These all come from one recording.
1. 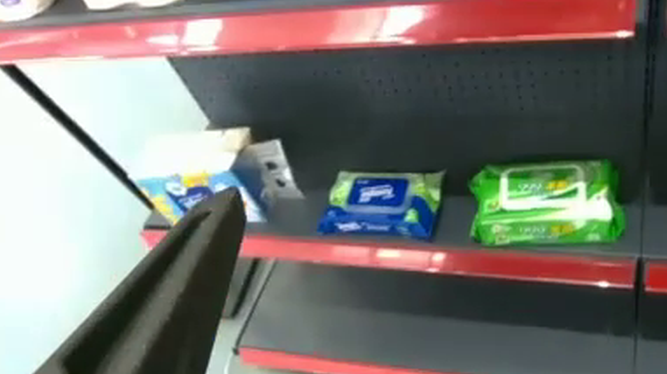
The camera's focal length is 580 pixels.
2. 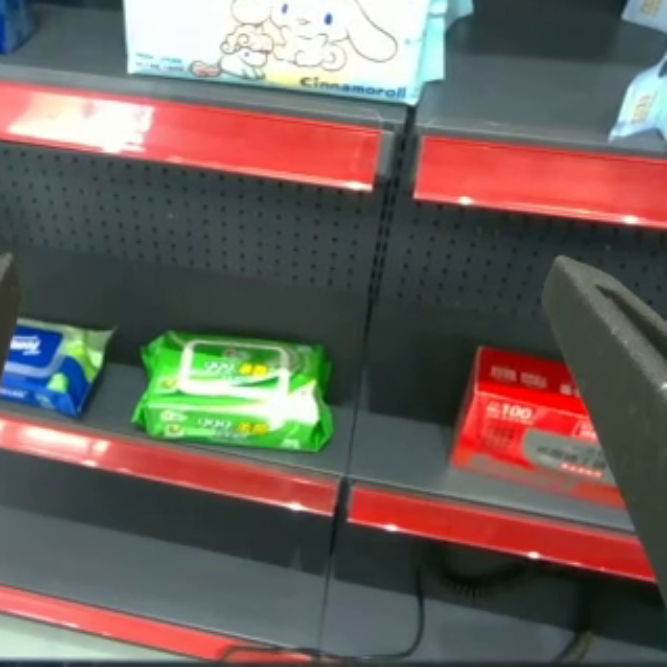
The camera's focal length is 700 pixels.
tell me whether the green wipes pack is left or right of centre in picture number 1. Right.
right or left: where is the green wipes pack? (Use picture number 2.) Left.
